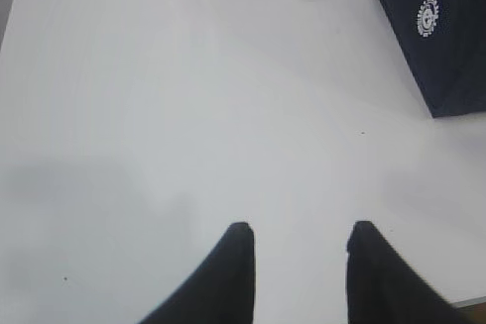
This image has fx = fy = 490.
1. gripper left or right of the round white logo?
left
2. So if the arm pushes the gripper 0.18 m forward, do the fingertips end up past the round white logo or not?
no
